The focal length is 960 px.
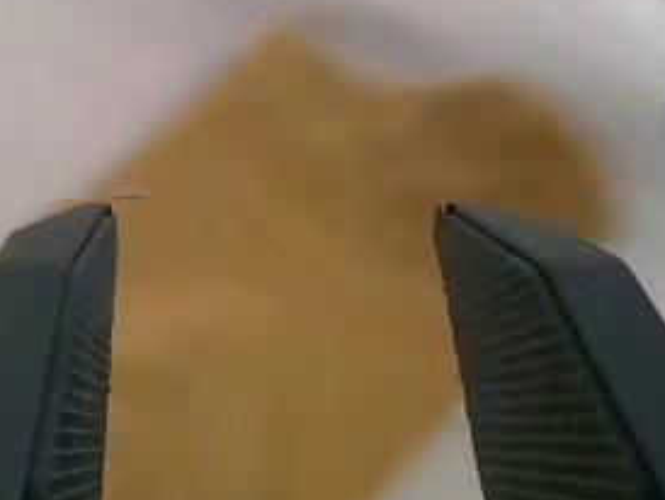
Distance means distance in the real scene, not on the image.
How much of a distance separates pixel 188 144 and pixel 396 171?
0.049 metres

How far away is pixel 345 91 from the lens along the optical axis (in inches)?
8.82

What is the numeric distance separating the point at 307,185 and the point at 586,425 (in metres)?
0.132

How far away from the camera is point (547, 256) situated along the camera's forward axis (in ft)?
0.270

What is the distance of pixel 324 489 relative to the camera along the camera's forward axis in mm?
154

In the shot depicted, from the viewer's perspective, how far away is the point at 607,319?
75 millimetres

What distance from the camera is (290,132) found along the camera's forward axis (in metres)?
0.206

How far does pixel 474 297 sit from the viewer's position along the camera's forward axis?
0.094m

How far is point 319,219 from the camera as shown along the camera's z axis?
0.637ft

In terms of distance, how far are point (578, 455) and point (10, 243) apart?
50 millimetres

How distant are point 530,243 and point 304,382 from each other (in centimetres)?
8.6

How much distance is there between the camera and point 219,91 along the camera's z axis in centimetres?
20.4

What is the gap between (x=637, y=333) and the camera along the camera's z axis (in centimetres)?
7.4

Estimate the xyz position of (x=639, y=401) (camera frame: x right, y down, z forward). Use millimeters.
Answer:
(20, 10, 70)

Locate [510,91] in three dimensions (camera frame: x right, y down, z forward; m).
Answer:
(0.046, -0.042, 0.256)

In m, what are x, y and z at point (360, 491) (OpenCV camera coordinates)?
(0.004, 0.038, 0.157)

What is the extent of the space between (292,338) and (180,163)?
0.138ft
